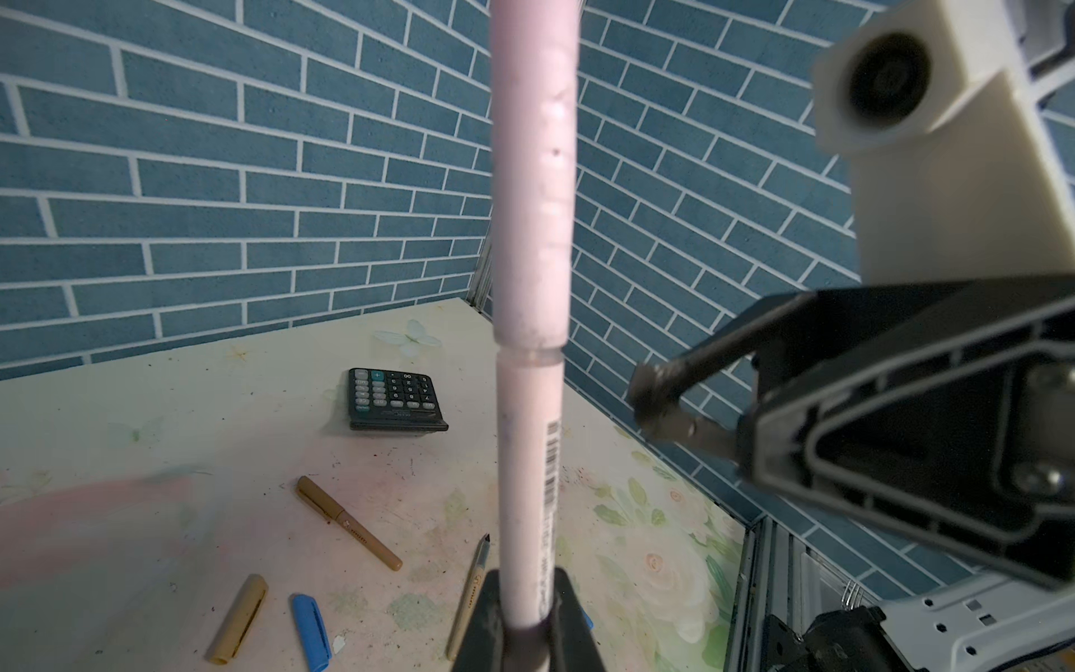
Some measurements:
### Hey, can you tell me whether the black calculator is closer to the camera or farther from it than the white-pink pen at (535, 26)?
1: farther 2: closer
1: farther

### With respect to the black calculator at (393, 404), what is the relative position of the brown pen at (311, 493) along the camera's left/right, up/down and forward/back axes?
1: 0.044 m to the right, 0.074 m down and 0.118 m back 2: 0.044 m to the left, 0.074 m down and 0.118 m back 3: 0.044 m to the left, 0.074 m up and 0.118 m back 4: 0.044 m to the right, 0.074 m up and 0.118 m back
2: 0.044 m to the left, 0.074 m down and 0.118 m back

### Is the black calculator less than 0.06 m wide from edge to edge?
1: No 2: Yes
1: No

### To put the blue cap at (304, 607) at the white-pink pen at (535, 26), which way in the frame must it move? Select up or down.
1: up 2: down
1: up

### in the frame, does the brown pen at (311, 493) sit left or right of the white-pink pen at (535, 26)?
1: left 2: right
1: left

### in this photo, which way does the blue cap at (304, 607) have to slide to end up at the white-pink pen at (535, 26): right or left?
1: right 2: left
1: right

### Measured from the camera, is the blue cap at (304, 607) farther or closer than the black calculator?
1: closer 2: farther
1: closer

